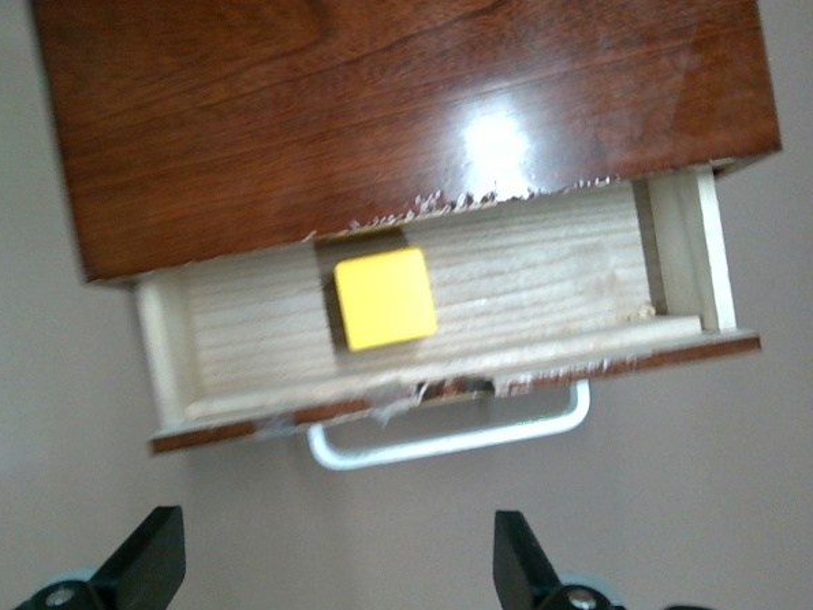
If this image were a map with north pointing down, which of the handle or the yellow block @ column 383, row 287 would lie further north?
The handle

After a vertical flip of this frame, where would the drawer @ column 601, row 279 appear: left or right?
Right

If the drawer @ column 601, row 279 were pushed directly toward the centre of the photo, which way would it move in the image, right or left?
Left

